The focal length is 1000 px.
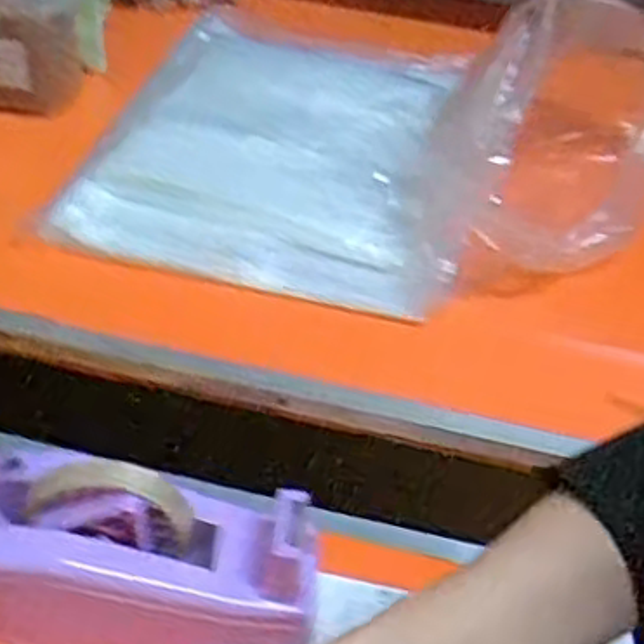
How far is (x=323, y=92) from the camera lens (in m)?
0.798

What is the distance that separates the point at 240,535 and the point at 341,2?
0.573 metres

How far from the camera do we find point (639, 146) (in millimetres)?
787

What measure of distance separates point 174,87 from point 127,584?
0.425 meters

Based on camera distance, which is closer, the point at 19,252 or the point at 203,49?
the point at 19,252

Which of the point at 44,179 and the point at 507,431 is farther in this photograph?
the point at 44,179

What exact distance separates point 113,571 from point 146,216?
269mm

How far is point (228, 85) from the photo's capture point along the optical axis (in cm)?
80.3

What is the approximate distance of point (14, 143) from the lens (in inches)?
32.45

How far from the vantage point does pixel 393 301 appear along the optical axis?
66.8 centimetres

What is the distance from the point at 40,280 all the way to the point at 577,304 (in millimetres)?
406

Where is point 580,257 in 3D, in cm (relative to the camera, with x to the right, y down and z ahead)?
(17.6, -4.4, 68.1)

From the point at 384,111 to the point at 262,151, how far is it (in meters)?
0.111

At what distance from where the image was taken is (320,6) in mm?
964

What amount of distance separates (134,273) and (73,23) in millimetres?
252

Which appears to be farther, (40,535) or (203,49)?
(203,49)

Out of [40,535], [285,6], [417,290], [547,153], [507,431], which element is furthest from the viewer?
[285,6]

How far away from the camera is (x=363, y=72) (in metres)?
0.819

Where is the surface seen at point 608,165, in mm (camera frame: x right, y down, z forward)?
(228, -124, 796)

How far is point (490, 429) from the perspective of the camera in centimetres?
59.4

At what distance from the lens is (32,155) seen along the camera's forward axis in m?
0.835

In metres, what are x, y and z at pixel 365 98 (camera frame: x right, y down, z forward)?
(0.035, -0.178, 0.802)

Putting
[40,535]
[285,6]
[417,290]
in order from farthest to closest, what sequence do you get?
[285,6]
[417,290]
[40,535]
